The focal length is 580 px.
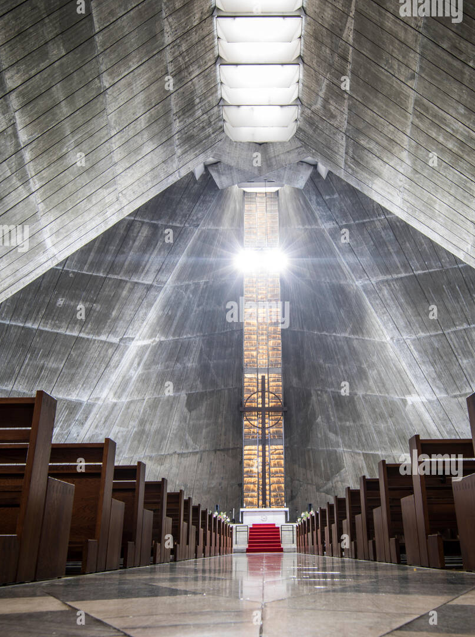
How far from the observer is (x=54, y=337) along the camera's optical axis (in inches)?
426

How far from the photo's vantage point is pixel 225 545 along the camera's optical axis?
13.6 metres

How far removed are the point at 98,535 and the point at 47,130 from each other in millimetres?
4462

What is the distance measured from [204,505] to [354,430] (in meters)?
4.83

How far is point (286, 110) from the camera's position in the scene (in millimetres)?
10126

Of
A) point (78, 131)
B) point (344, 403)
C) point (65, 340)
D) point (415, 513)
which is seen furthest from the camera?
point (344, 403)

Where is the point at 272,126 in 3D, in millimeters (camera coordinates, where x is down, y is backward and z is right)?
(-3480, -10701, 635)

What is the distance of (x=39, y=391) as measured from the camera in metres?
3.11

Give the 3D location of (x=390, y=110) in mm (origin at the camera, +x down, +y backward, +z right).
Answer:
(-2509, -7077, 1850)

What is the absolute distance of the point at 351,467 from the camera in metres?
15.9

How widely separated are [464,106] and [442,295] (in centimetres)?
482

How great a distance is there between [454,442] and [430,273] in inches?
266

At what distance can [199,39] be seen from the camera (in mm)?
7687

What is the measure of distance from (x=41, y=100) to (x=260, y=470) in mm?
12877

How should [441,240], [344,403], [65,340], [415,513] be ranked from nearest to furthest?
[415,513] → [441,240] → [65,340] → [344,403]

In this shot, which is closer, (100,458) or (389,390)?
(100,458)

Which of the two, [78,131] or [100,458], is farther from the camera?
[78,131]

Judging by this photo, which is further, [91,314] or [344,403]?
[344,403]

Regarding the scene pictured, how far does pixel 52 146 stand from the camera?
6.66 meters

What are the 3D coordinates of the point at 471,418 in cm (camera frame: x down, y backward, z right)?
(59, -336, 138)

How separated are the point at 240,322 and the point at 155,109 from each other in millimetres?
10509

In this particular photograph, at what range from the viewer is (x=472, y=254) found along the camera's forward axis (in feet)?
25.7

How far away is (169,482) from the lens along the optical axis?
54.5ft
